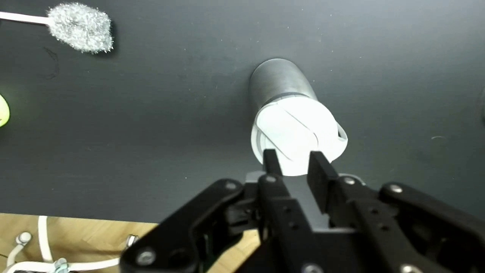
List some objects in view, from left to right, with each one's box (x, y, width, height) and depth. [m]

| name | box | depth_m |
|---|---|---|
| yellow-green round object | [0, 95, 10, 32] | 0.521 |
| silver tinsel brush | [0, 3, 113, 50] | 0.419 |

